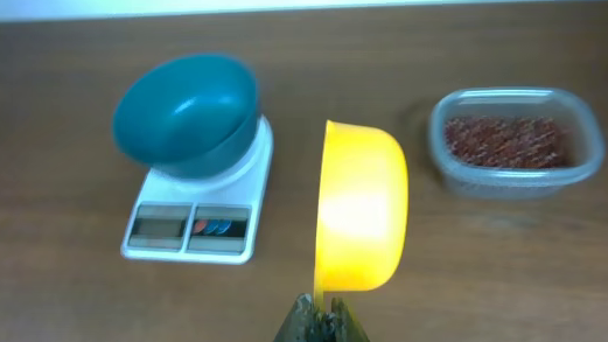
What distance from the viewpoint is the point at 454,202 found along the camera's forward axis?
0.43m

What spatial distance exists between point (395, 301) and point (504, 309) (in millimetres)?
107

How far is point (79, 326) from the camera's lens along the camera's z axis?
0.42 m

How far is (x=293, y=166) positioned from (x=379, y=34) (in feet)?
0.95

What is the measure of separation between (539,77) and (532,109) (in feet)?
0.46

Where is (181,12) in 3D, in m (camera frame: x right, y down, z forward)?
(-0.232, -0.303, 0.737)

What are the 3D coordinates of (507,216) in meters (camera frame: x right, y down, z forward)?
(0.228, 0.051, 0.410)

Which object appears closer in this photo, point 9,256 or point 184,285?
point 184,285

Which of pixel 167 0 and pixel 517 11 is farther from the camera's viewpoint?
pixel 167 0

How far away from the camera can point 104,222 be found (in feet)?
1.60

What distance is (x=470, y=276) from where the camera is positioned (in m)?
0.38

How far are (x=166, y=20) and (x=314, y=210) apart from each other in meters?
0.51

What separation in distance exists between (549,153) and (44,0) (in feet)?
2.96

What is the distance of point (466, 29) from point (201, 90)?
428 millimetres

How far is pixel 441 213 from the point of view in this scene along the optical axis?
42.5 centimetres

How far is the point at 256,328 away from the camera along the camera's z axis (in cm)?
38.6

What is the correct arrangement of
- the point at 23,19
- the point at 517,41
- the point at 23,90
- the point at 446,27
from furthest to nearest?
1. the point at 23,19
2. the point at 23,90
3. the point at 446,27
4. the point at 517,41

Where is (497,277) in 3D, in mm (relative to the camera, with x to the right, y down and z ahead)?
(200, 109, 375)

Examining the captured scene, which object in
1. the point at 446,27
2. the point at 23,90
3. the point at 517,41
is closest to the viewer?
the point at 517,41

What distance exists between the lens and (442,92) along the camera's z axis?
1.741 ft

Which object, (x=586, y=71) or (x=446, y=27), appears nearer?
(x=586, y=71)

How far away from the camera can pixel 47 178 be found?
54.7 cm

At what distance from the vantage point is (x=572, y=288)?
0.36 metres
